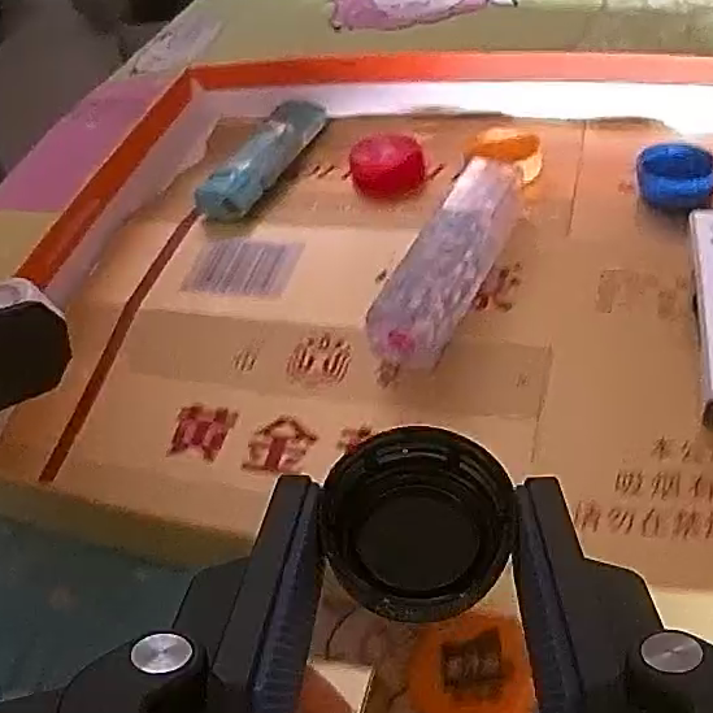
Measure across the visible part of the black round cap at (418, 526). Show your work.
Real size: about 3.1 cm
Edge pixels: (418, 426), (418, 624)
Size in the image = 624 - 426 = 198 px
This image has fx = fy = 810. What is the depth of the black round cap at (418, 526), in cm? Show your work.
Depth = focal length * real size / size in the image = 810 * 3.1 / 198 = 12.7 cm
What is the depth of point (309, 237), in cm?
29.4
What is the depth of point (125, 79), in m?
0.44
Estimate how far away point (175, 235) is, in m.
0.31
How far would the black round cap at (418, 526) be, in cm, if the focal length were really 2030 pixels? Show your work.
Depth = focal length * real size / size in the image = 2030 * 3.1 / 198 = 31.8 cm
